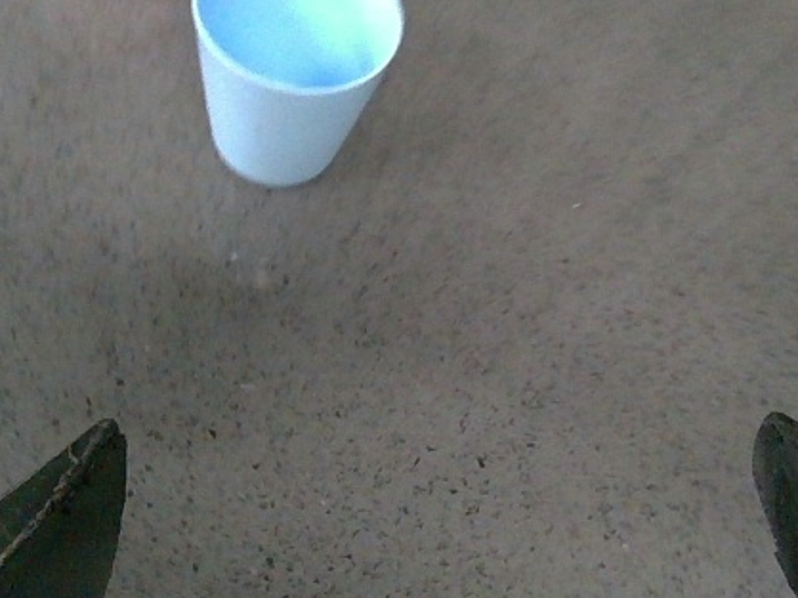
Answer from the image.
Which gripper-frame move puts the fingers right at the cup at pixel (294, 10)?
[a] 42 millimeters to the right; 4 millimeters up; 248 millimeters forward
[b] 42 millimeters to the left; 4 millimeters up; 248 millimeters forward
[b]
